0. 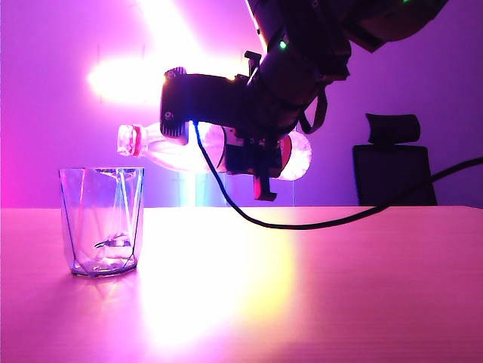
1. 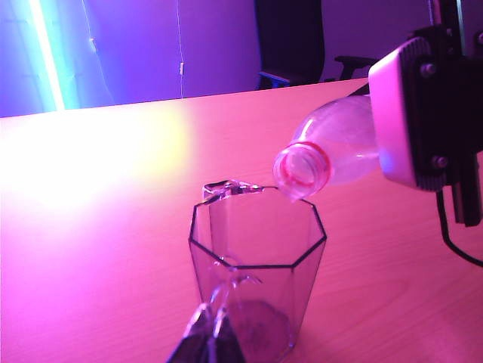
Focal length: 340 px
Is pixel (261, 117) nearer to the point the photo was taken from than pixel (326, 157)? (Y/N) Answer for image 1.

N

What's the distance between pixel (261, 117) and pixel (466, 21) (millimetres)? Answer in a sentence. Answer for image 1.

The actual distance between pixel (261, 117) and pixel (466, 21) is close to 479 millimeters.

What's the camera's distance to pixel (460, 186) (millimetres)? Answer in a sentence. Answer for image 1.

The z-distance from the camera to pixel (460, 186) is 195 millimeters.

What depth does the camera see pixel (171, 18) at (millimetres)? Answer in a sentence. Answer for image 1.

Pixel (171, 18) has a depth from the camera of 1699 millimeters.

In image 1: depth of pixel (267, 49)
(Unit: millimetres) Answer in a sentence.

Pixel (267, 49) has a depth from the camera of 1568 millimeters.

